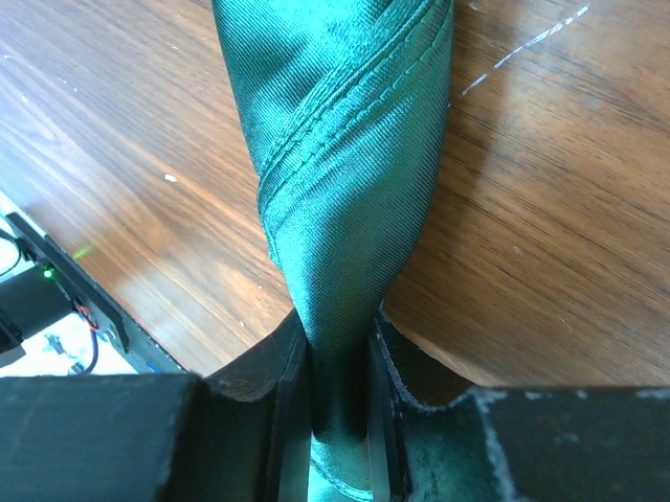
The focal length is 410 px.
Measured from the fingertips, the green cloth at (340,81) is 3 inches away.
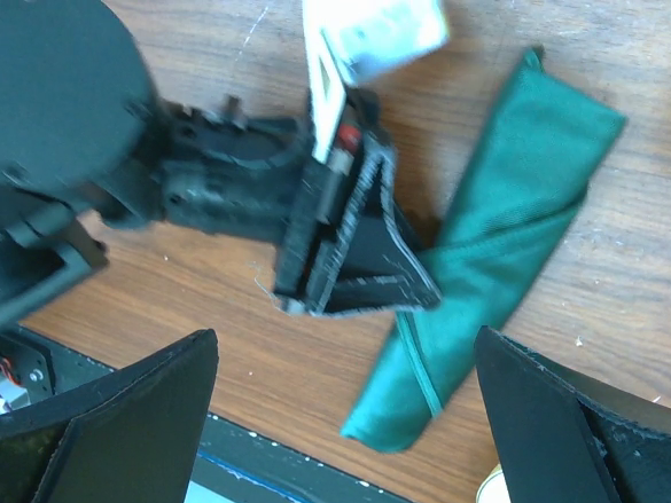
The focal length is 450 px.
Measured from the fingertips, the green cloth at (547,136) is 6 inches away.
